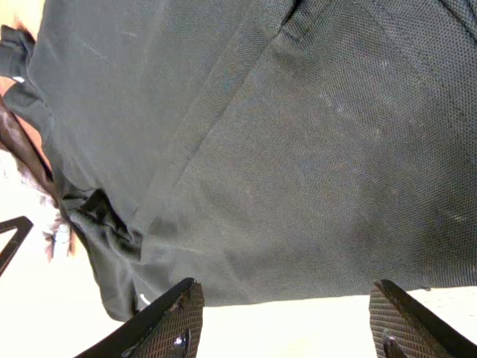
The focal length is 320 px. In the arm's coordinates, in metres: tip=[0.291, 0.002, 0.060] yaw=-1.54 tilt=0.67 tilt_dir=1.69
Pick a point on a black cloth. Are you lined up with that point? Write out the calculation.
Black cloth: at (306, 148)
Going straight down, the gripper lands at: (383, 198)
Gap right in the image ≈ -0.043 m
Gap up in the image ≈ 0.012 m
Image right, in the arm's axes = (cos(yaw), sin(yaw)) = (cos(-1.54), sin(-1.54)) = (0.031, -1.000)
Image up, in the arm's axes = (-sin(yaw), cos(yaw)) = (1.000, 0.031)
Move = gap right · image right + gap up · image up = -0.043 · (0.031, -1.000) + 0.012 · (1.000, 0.031) = (0.011, 0.043) m
Target = tip + move = (0.291, 0.002) + (0.011, 0.043) = (0.302, 0.045) m
Distance to move = √(0.011² + 0.043²) = 0.044 m
Lined up (within 0.02 m)? 0.044 ≥ 0.02, so no
